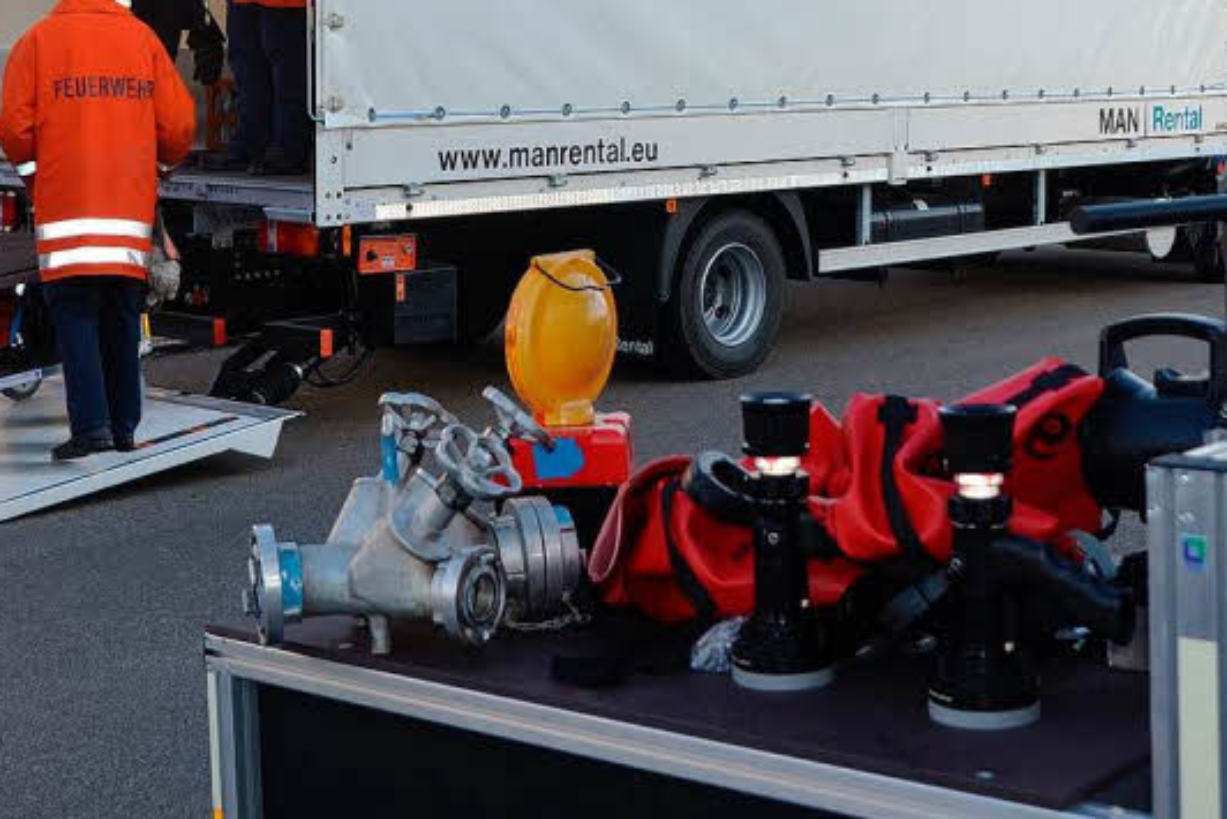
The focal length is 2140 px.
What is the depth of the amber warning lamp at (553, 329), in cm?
330.1
